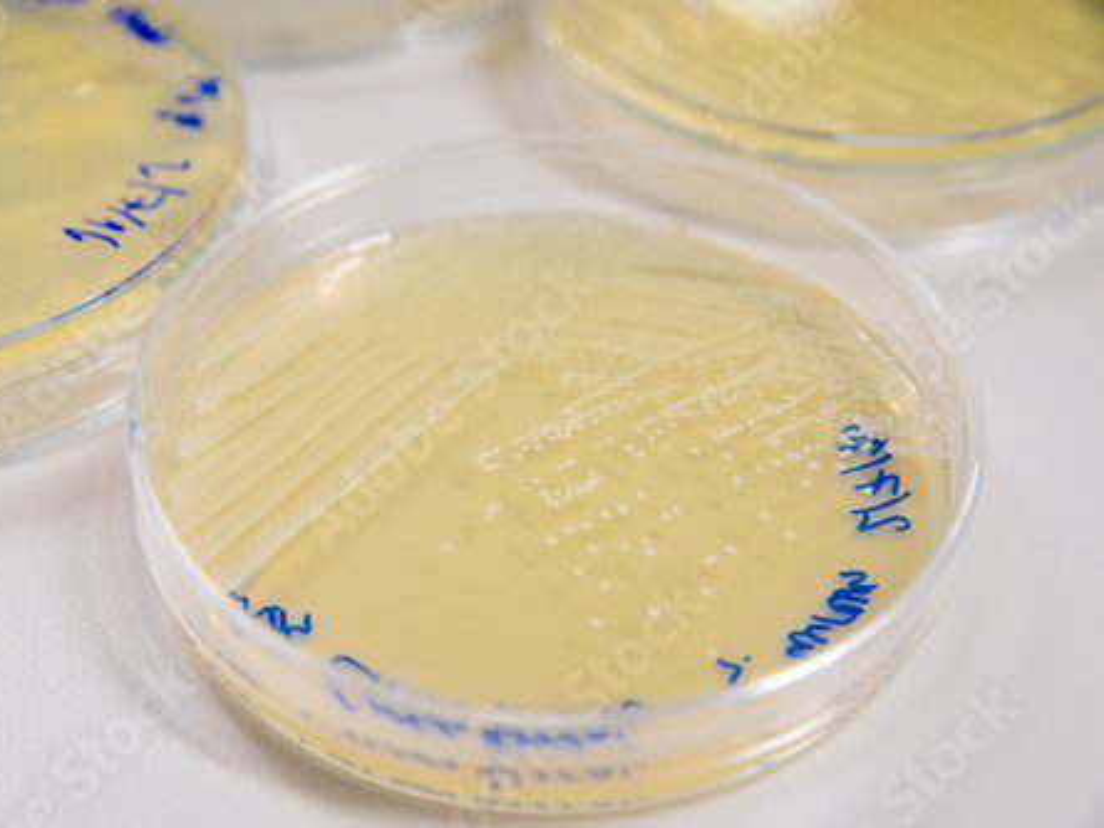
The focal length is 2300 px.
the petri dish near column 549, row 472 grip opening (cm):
9
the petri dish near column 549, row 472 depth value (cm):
25
